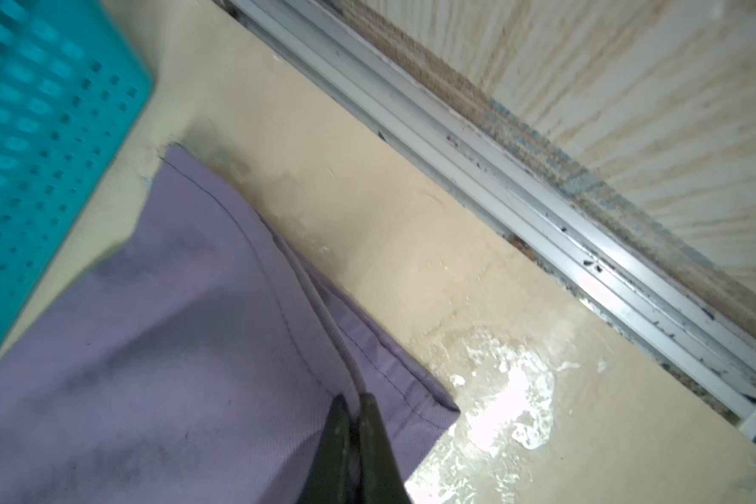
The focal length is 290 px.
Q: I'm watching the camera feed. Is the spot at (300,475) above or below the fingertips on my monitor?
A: below
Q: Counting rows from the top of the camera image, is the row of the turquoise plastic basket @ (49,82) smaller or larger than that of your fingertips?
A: smaller
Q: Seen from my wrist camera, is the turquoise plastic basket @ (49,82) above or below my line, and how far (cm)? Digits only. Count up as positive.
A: 9.5
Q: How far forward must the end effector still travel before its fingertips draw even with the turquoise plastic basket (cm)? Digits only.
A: 10.1
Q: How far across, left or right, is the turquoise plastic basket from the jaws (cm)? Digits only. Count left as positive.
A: 15.4
